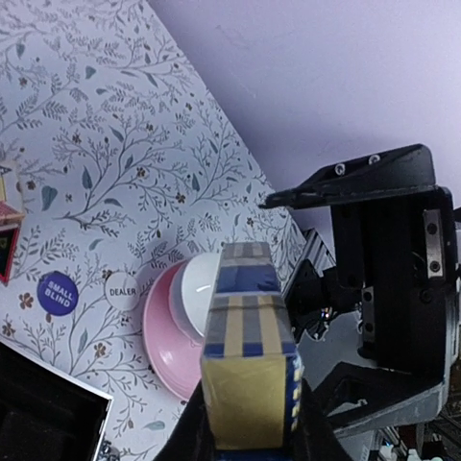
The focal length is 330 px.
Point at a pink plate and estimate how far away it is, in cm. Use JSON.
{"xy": [173, 352], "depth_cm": 36.9}
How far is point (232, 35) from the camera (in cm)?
63.8
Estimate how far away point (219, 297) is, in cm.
8.9
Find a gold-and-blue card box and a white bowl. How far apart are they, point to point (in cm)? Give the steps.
Gold-and-blue card box: pixel (252, 365), depth ≈ 5.9 cm
White bowl: pixel (192, 285), depth ≈ 36.0 cm
Offset across the image ≈ 7.8 cm
Depth offset = 36.0 - 5.9 = 30.1 cm
Distance = √(offset across the image² + depth offset²) = √(7.8² + 30.1²) = 31.1 cm
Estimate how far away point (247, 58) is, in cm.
65.5
